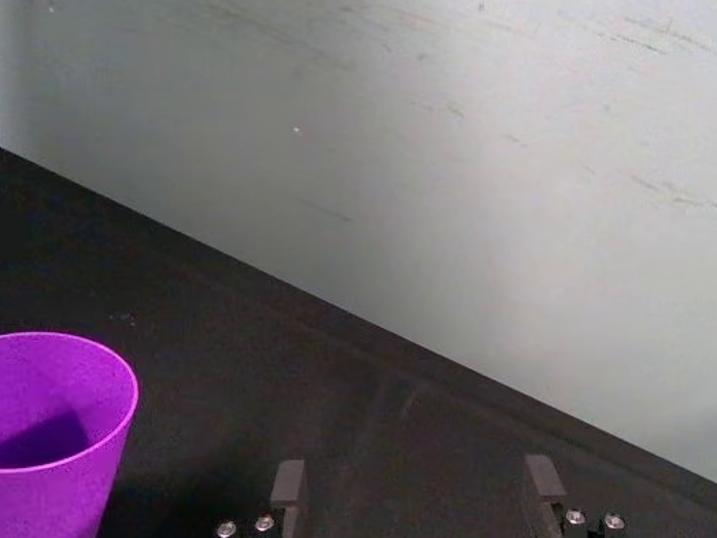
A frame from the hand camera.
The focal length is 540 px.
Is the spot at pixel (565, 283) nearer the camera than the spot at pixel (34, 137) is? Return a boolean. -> true
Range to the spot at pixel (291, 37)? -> roughly 68.5 cm
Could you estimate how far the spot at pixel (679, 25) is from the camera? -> roughly 53.8 cm
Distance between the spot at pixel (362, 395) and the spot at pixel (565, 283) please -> roughly 41.2 cm
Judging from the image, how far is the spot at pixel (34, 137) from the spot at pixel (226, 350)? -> roughly 74.4 cm
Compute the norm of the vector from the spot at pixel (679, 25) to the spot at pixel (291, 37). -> roughly 43.9 cm
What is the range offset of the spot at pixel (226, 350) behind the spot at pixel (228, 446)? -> roughly 6.1 cm
